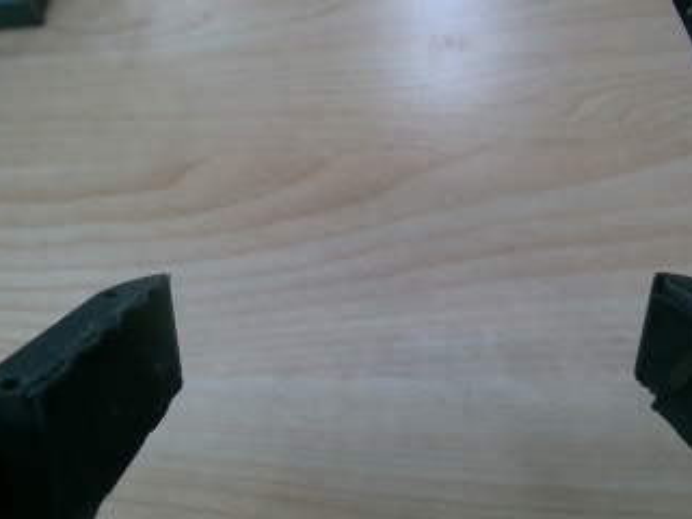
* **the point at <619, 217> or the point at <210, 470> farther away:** The point at <619, 217>.
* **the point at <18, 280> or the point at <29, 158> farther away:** The point at <29, 158>.
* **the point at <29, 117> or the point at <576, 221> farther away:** The point at <29, 117>.
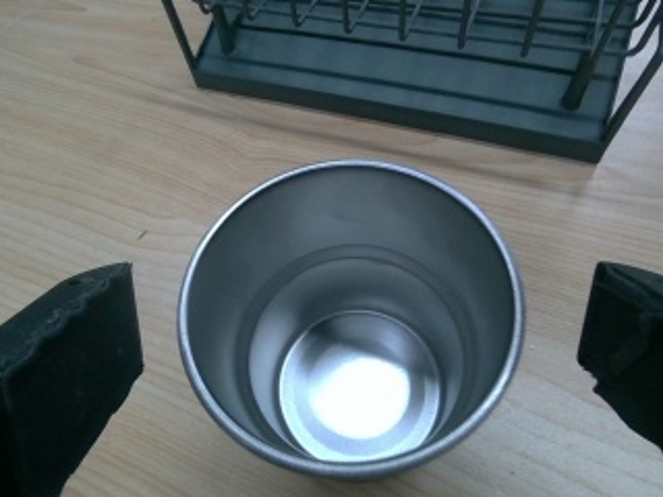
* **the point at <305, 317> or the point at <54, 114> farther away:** The point at <54, 114>.
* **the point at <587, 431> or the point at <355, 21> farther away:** The point at <355, 21>.
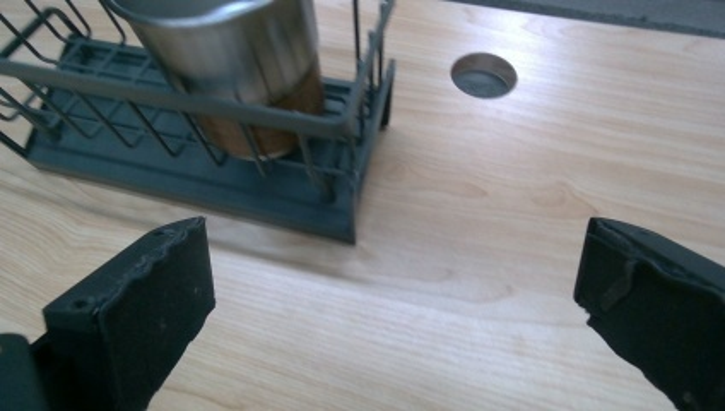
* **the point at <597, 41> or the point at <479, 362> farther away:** The point at <597, 41>.
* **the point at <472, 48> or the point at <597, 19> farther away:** The point at <597, 19>.
